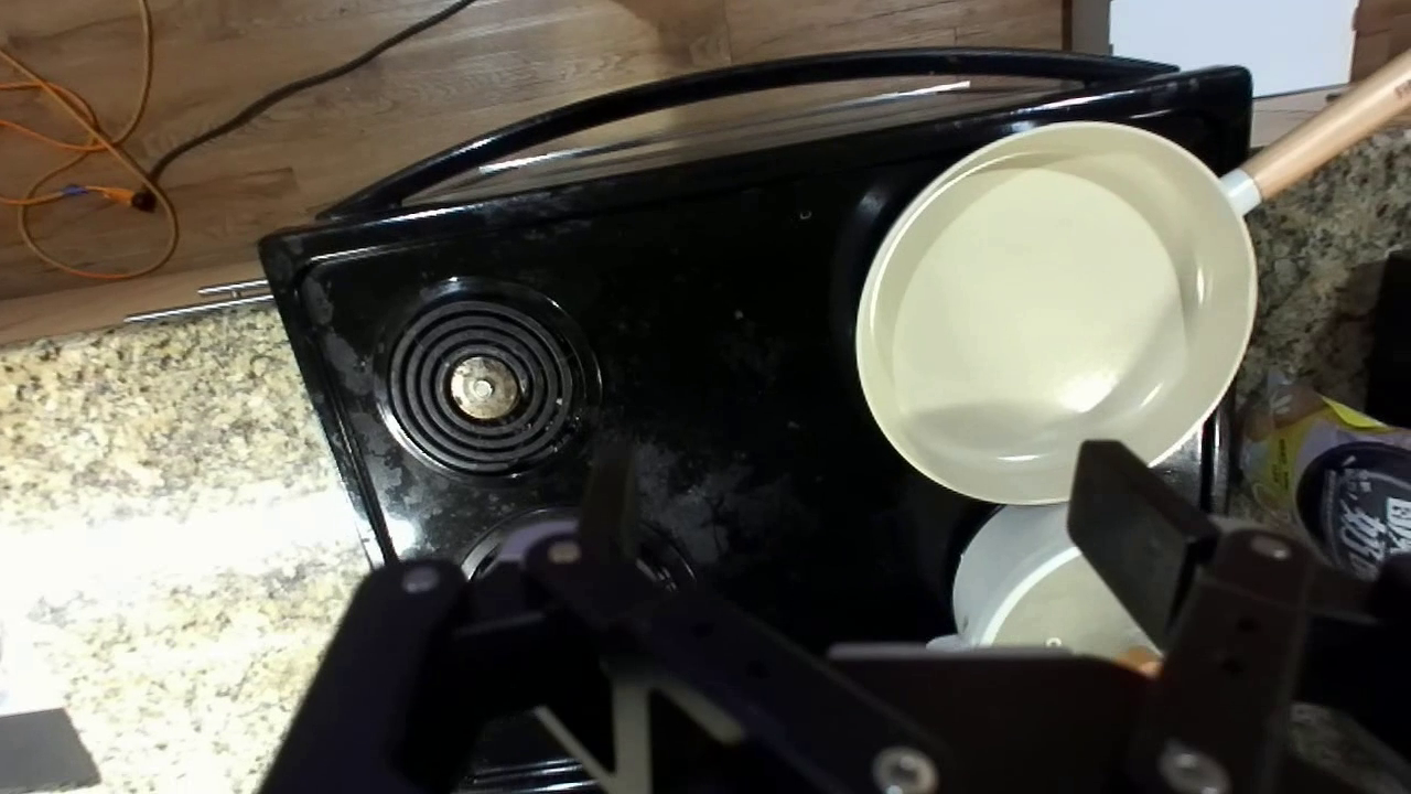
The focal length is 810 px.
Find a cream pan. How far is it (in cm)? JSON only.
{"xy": [1046, 319], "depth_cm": 66.4}
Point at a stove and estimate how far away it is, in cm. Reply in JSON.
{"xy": [751, 364], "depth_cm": 68.2}
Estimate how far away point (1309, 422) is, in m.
0.69
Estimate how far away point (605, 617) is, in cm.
9.7
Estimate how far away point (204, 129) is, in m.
1.51
